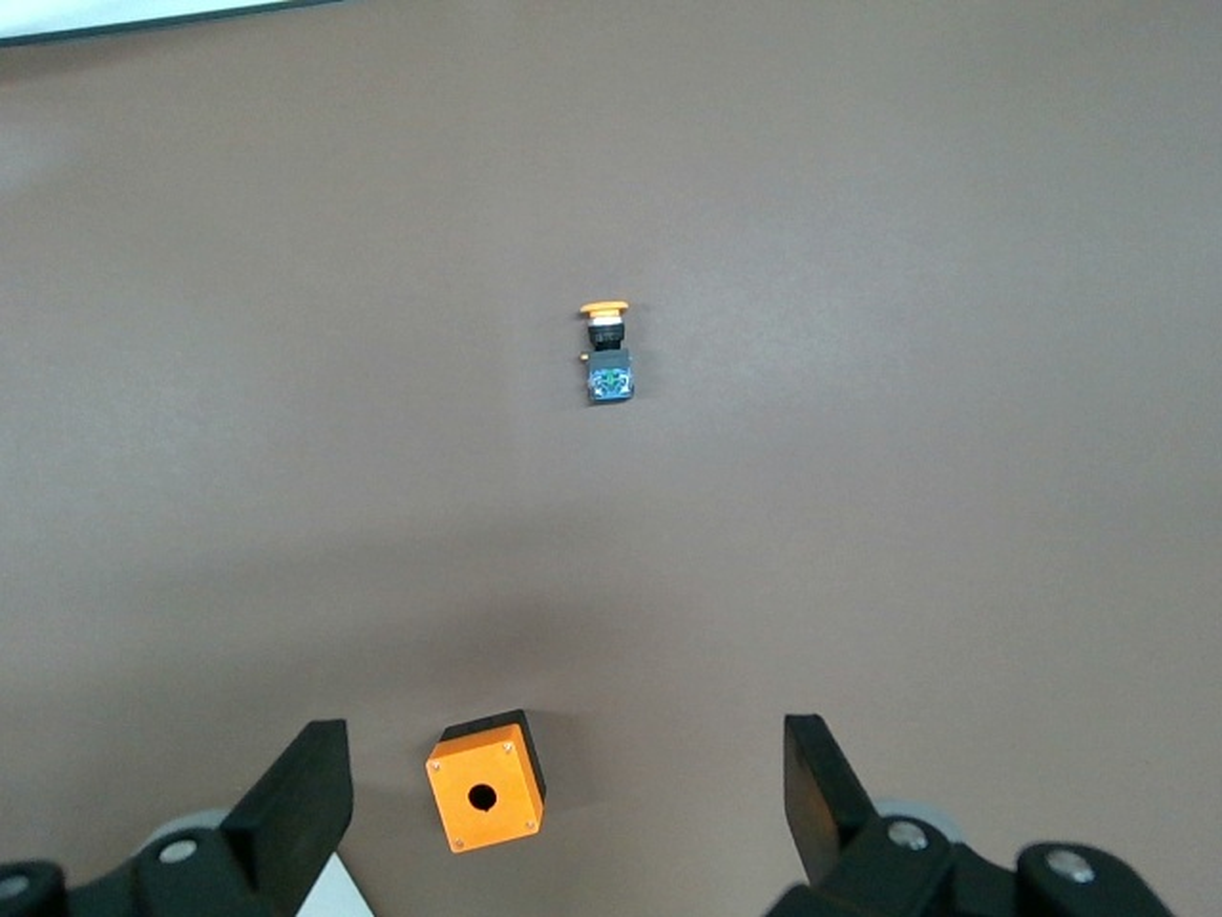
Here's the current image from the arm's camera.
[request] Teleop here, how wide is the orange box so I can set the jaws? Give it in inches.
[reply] around 3.2 inches
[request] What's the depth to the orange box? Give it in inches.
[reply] around 22.2 inches
